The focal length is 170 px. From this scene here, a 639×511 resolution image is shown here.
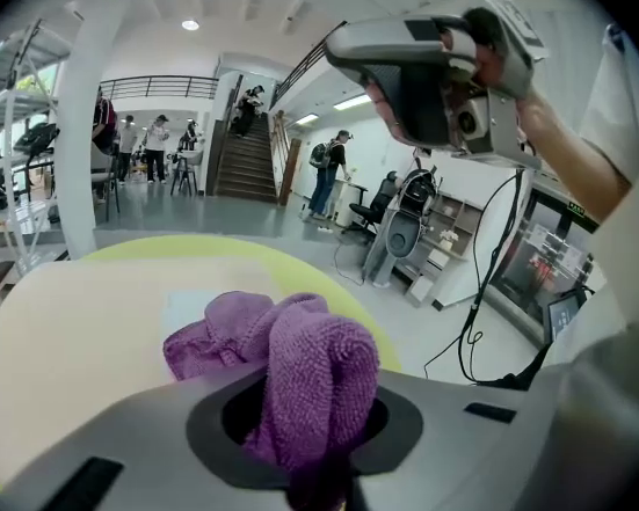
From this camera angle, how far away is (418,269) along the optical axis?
2045 millimetres

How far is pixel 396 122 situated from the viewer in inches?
5.17

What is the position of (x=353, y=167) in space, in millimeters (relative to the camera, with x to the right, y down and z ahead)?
(728, -1882, 3551)

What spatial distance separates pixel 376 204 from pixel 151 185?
14.197 feet

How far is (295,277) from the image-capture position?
36.0cm

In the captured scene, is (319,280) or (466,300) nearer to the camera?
(319,280)

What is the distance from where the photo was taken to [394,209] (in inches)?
68.02

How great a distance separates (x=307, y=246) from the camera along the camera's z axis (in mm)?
1900

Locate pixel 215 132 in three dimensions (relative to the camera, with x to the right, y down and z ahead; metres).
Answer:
(-1.622, -2.026, 2.245)

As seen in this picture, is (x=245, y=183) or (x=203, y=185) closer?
(x=203, y=185)

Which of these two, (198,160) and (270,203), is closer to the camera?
(198,160)

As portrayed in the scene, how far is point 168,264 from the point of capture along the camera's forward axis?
0.28 m

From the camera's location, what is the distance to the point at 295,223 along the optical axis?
243.2 centimetres

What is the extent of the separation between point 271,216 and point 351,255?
1.24 m

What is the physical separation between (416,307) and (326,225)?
69.19 inches

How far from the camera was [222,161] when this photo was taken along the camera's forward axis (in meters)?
3.23

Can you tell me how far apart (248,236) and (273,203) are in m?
1.90

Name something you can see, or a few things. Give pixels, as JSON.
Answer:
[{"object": "board", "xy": [66, 334]}, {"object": "cloth", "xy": [309, 352]}]
